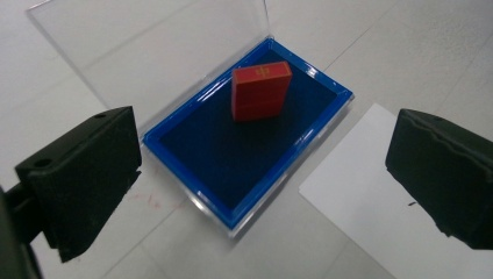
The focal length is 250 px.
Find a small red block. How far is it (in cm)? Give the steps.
Position in the image: (262, 88)
Opposite edges: (231, 96), (289, 87)
Size in the image = √((289 − 231)² + (96 − 87)²) = 59 px
True size ≈ 3.6 cm
Distance = focal length × true size / size in the image = 250 × 3.6 / 59 = 15.3 cm
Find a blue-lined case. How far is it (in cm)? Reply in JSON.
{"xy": [204, 157], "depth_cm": 16.1}
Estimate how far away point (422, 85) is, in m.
0.22
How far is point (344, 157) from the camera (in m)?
0.18
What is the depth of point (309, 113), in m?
0.18
